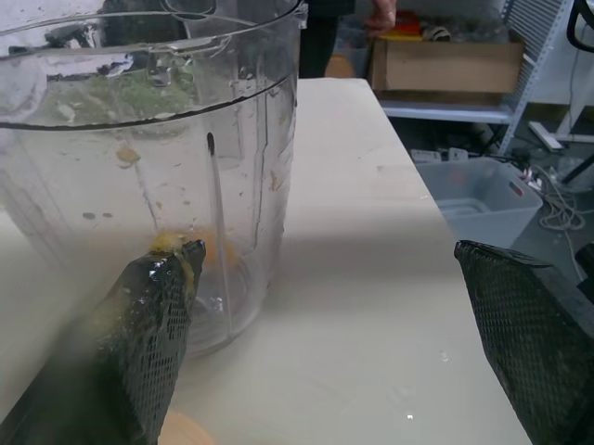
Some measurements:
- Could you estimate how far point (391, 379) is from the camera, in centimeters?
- Approximately 21.4 centimeters.
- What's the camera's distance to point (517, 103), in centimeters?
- About 122.8 centimeters.
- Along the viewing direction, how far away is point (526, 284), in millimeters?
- 71 millimeters or so.
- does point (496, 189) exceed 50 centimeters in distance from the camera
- yes
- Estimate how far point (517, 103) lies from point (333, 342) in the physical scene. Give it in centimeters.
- About 133.0 centimeters, straight-line.
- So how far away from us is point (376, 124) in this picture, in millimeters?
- It's roughly 470 millimeters from the lens.
